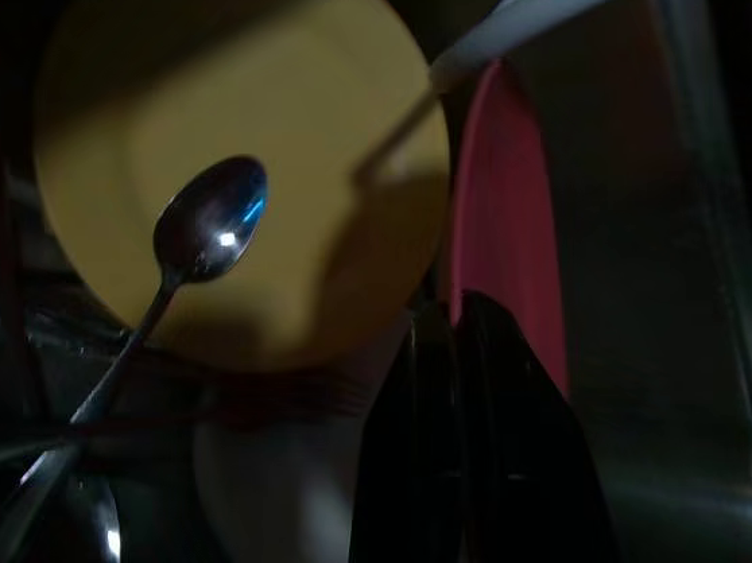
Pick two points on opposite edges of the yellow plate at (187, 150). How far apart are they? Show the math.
Real size ≈ 16.8 cm
Endpoints: (34, 150), (448, 150)
Size in the image = 448 − 34 = 414 px
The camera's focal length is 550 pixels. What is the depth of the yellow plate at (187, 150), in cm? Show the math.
Distance = focal length × real size / size in the image = 550 × 16.8 / 414 = 22.3 cm
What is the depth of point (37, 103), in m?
0.206
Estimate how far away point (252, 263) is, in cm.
23.2
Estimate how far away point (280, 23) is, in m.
0.241
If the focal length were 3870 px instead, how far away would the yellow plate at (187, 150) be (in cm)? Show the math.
Distance = focal length × real size / size in the image = 3870 × 16.8 / 414 = 157.0 cm
